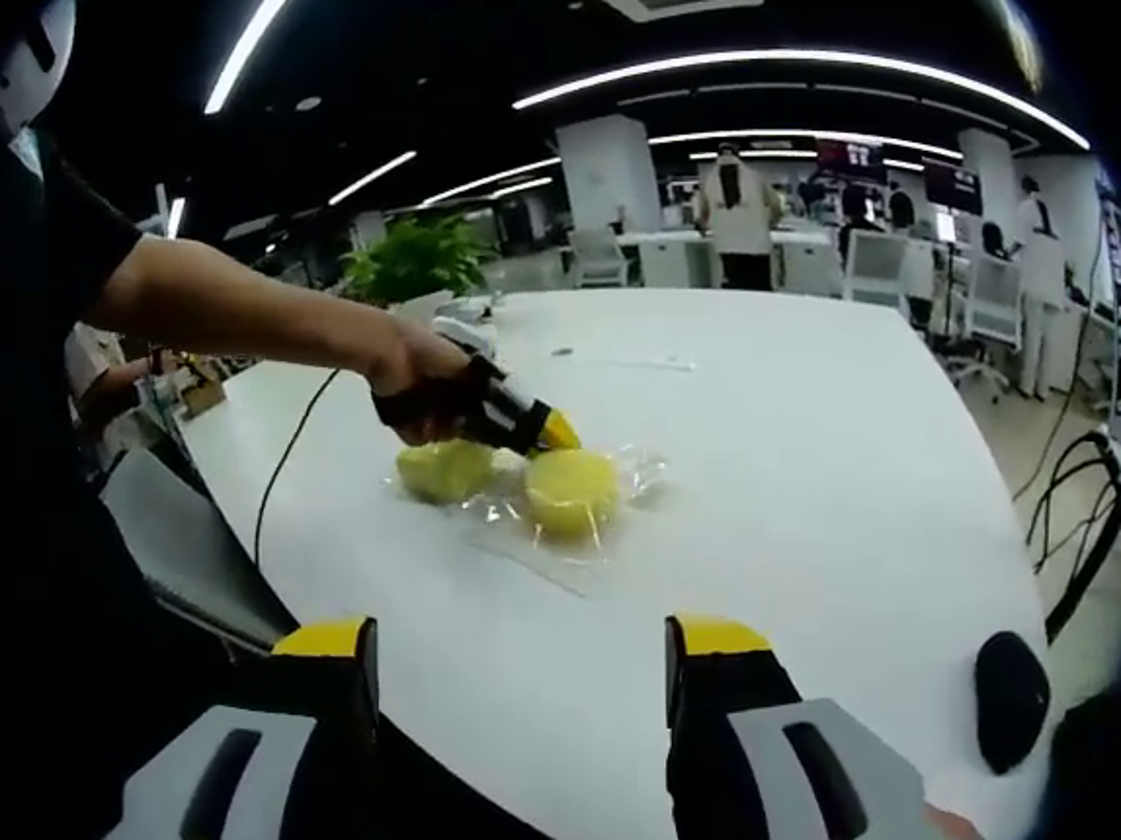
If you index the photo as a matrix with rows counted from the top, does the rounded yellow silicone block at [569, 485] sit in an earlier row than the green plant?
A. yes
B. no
B
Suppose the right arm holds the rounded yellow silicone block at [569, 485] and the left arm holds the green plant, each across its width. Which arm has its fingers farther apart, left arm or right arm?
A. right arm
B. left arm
B
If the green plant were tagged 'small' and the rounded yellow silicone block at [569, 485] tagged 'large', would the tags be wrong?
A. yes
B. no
A
